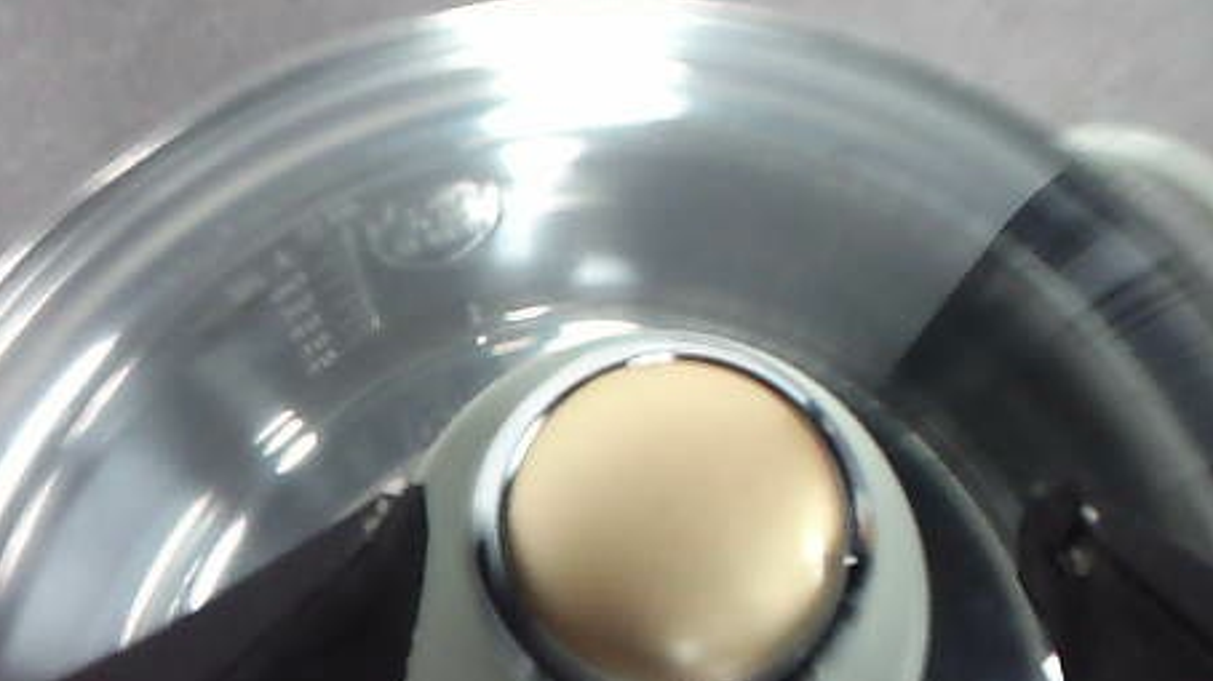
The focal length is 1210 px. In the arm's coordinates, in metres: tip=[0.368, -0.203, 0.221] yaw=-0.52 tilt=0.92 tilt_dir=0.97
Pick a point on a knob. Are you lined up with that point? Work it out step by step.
Knob: at (677, 554)
Spot straight below the gripper: (721, 539)
Gap right in the image ≈ -0.005 m
Gap up in the image ≈ -0.002 m
Image right, in the arm's axes = (cos(yaw), sin(yaw)) = (cos(-0.52), sin(-0.52)) = (0.868, -0.497)
Image up, in the arm's axes = (-sin(yaw), cos(yaw)) = (0.497, 0.868)
Move = gap right × image right + gap up × image up = -0.005 × (0.868, -0.497) + (-0.002) × (0.497, 0.868) = (-0.005, 0.001) m
Goal = tip + move = (0.368, -0.203) + (-0.005, 0.001) = (0.363, -0.202) m
Length of the move = √((-0.005)² + 0.001²) = 0.005 m
Lined up (within 0.02 m)? 0.005 < 0.02, so yes
